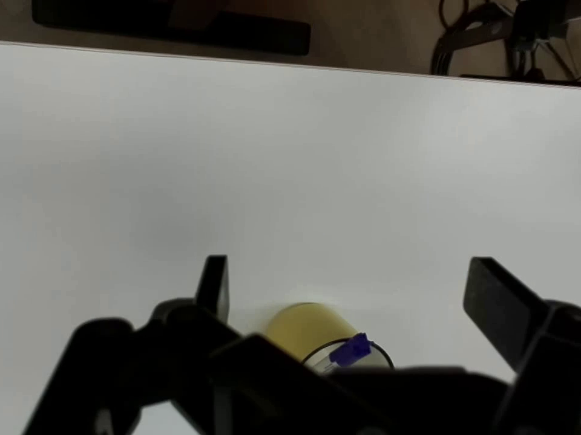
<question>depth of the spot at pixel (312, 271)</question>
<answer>414 mm</answer>
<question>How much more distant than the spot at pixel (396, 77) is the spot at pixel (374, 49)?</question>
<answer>917 mm</answer>
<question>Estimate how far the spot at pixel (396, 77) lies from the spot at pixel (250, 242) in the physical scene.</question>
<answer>194 mm</answer>
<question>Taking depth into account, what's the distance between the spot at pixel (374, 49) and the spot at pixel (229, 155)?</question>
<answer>1087 mm</answer>
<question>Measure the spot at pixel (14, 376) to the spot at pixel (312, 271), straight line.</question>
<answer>264 mm</answer>
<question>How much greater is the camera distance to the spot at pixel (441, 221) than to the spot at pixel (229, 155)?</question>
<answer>82 mm</answer>
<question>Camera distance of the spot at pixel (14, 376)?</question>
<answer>348 mm</answer>
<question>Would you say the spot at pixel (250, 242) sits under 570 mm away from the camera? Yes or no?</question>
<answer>yes</answer>
